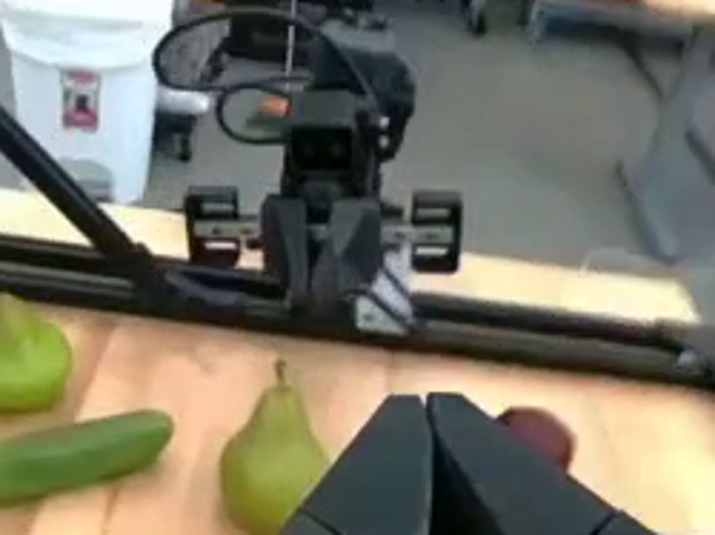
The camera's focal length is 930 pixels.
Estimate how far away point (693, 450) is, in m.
0.760
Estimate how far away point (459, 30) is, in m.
4.518
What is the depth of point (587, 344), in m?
0.843
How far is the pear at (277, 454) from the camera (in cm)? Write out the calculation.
Physical span ~ 8.6 cm
Edges: (235, 521), (305, 410)
Apparent span = sqrt((305 - 235)**2 + (521 - 410)**2) = 131 px
Depth = focal length * physical span / apparent span = 930 * 8.6 / 131 = 61.1 cm
